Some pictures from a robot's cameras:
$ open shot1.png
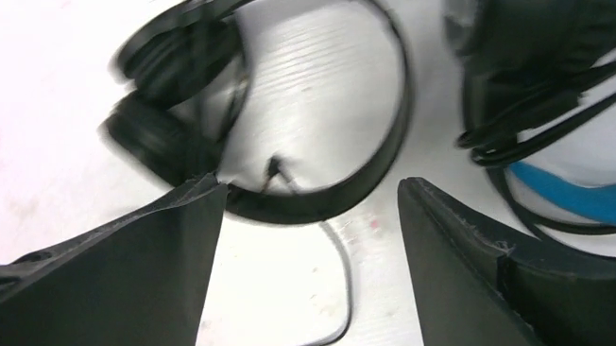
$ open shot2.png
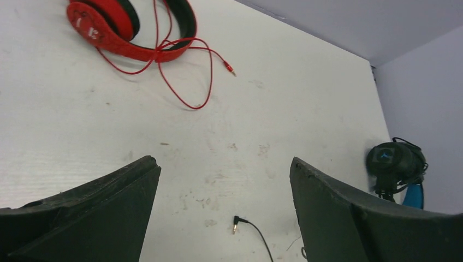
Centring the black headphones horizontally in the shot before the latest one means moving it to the right.
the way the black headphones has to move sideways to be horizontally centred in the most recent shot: left.
